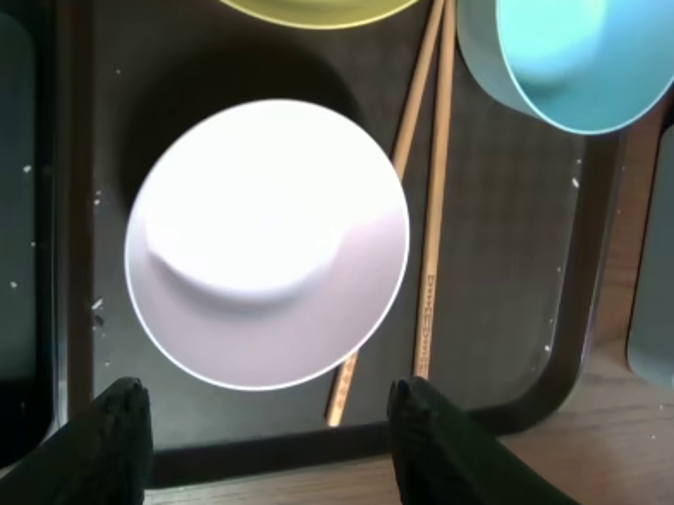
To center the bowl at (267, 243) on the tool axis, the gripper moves 1mm right and 61mm down.
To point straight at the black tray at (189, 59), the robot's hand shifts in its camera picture up.
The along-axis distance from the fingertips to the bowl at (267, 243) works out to 163mm.
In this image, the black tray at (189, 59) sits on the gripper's left.
